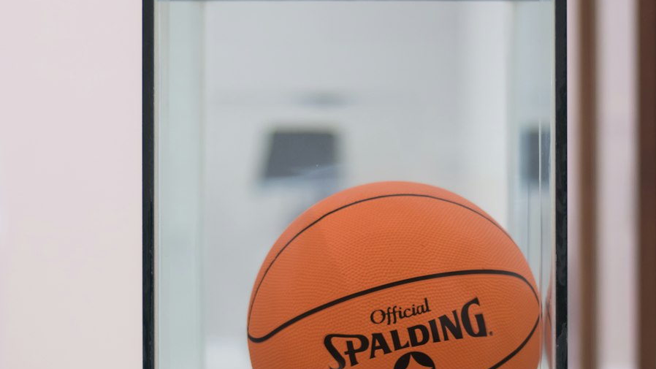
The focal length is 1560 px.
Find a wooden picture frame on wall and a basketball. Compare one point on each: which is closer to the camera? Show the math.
Wooden picture frame on wall: at (581, 209), depth: about 210.7 cm
Basketball: at (394, 329), depth: about 119.5 cm
Compare the depths: 119.5 < 210.7
Closer: basketball
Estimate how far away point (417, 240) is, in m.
1.214
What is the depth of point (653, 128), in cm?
170.4
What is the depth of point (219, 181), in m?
1.429
